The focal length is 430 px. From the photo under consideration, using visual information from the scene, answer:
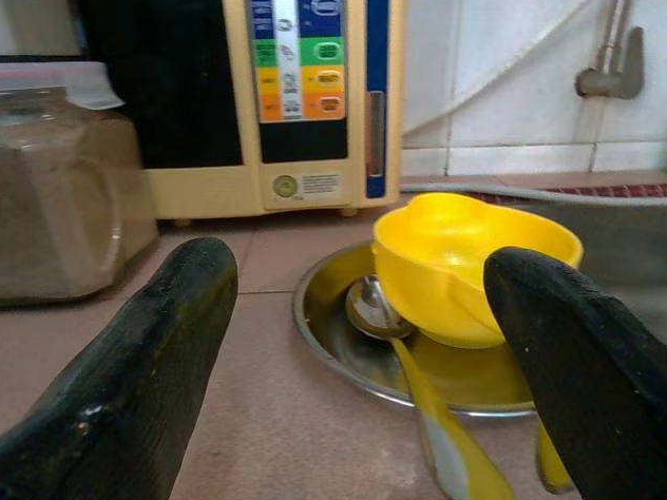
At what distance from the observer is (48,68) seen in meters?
0.244

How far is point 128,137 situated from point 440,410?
0.884 ft

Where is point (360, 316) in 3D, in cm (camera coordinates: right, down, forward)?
(1.5, 3.7, 23.9)

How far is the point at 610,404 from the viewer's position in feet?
0.209

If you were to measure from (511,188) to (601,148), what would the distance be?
0.573 feet

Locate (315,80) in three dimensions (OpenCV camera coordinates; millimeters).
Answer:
(-14, -129, 324)

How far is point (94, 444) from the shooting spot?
0.173 ft

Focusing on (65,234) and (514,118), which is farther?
(514,118)

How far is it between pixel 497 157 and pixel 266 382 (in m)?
0.439

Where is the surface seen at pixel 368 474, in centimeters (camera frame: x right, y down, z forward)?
(1.4, 8.7, 16.5)

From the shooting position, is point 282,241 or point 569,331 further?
point 282,241

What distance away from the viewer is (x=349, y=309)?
0.246 m

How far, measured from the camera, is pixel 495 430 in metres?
0.172

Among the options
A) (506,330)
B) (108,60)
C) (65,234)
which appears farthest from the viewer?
(108,60)

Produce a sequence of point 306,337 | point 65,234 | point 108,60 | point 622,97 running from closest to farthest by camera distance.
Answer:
point 306,337, point 65,234, point 108,60, point 622,97

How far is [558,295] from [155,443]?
73 mm

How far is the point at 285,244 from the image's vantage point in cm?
36.0

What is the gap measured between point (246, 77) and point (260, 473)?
26.5 cm

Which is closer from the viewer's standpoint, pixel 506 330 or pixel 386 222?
pixel 506 330

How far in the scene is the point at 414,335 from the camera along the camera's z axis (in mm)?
228

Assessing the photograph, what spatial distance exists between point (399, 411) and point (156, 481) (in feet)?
0.467

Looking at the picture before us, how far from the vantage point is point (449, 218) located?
0.286 m

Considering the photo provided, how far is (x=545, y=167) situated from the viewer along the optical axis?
542 mm
